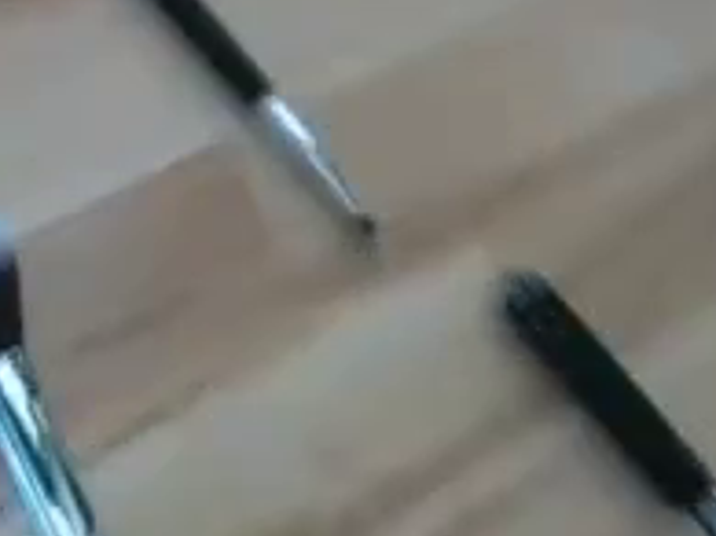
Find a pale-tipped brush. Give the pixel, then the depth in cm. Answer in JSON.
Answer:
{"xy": [45, 493], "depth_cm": 20.6}

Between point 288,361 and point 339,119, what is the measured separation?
5.1 centimetres

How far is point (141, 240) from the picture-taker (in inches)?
8.82

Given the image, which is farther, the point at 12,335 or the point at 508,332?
the point at 508,332

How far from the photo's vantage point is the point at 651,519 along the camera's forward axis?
0.954ft

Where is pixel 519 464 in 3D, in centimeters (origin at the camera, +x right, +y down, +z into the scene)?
(3.5, 4.4, 27.0)

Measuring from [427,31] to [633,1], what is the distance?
6.0 centimetres

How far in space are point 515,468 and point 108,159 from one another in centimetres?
11.4

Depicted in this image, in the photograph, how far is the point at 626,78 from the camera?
295 millimetres

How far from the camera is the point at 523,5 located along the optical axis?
0.919 ft

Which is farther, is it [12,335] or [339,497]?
[339,497]

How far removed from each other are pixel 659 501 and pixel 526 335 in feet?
0.186

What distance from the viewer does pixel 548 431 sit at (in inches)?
10.85

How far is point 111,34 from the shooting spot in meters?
0.225

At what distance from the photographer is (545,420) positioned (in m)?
0.275

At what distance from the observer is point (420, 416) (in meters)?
0.256

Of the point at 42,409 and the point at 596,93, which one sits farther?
the point at 596,93

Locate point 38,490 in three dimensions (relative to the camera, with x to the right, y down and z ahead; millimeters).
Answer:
(-57, 40, 206)
